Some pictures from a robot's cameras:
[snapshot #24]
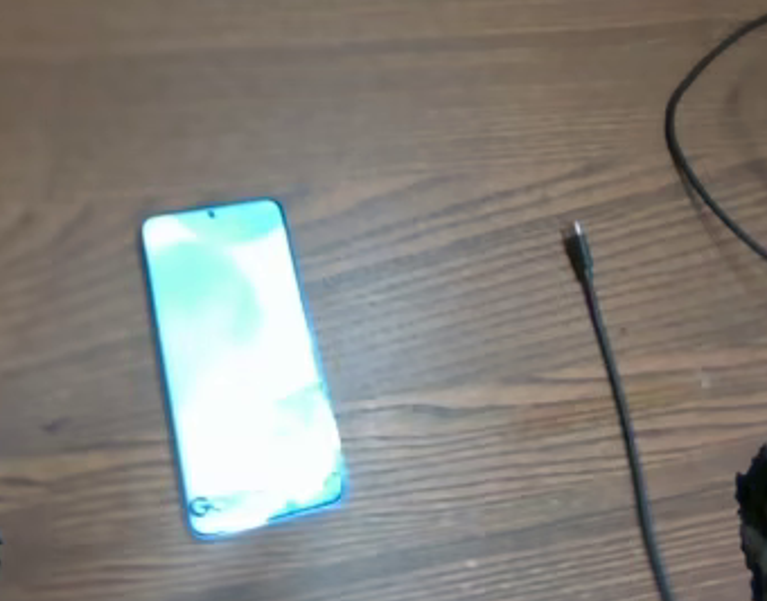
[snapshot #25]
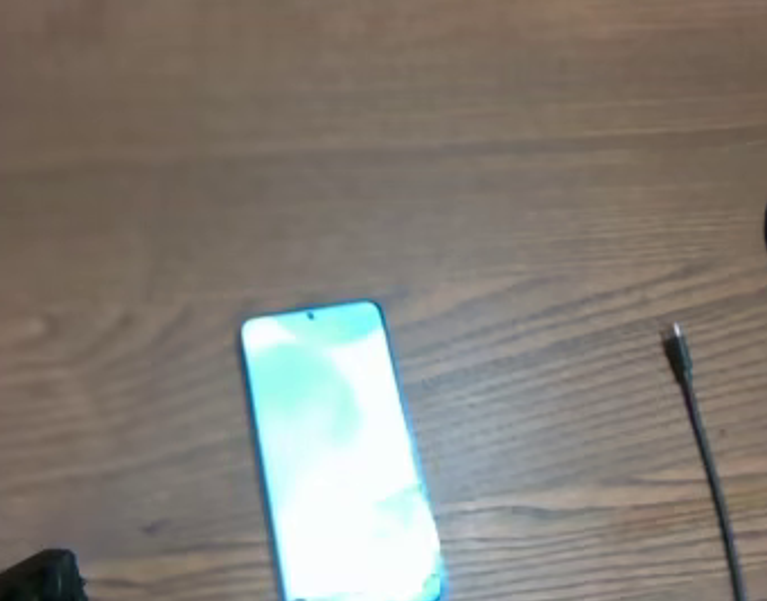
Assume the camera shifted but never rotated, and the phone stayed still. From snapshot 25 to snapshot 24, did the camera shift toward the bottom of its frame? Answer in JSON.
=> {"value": "yes"}
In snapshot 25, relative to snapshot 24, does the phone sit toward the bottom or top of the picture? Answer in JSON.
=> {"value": "bottom"}
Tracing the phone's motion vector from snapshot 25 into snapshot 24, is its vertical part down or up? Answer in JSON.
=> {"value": "up"}
